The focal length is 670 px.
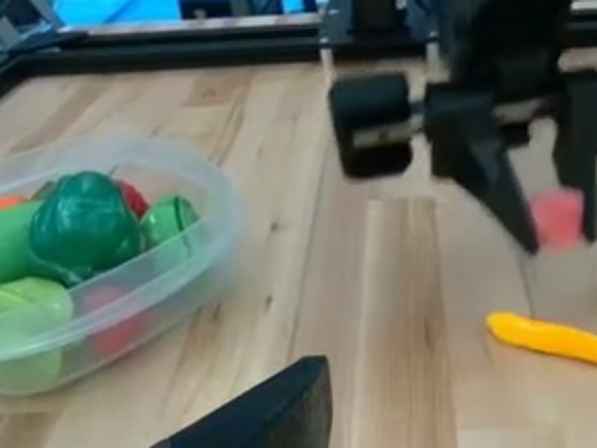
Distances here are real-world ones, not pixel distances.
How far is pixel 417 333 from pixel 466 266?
64mm

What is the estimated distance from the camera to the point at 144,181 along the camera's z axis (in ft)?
1.432

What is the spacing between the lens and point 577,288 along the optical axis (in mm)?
334

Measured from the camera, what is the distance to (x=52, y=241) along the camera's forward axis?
32.8 cm

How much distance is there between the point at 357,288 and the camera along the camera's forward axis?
364mm

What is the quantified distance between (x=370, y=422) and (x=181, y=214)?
0.170 metres

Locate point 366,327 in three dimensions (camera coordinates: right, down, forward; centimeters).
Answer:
(3.5, 5.3, 33.5)

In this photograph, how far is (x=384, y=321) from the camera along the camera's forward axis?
33.6 centimetres

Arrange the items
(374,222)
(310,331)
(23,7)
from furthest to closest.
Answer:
(23,7) → (374,222) → (310,331)

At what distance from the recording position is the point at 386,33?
0.695 metres

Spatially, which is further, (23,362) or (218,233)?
(218,233)

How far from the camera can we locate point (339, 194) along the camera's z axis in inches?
18.11

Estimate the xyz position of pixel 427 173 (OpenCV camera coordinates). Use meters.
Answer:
(0.092, -0.036, 0.467)

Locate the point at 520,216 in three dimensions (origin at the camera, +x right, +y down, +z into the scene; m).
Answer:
(0.102, -0.004, 0.296)

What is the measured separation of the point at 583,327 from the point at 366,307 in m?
0.112

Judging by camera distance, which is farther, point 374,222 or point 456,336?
point 374,222

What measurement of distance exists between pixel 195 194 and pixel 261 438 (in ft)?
1.115

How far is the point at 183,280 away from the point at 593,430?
198 mm

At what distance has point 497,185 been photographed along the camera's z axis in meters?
0.301

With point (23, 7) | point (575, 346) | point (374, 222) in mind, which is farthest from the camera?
point (23, 7)

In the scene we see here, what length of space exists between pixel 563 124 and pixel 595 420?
142mm

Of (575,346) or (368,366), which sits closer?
(575,346)

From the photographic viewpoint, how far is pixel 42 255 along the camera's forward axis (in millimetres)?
332
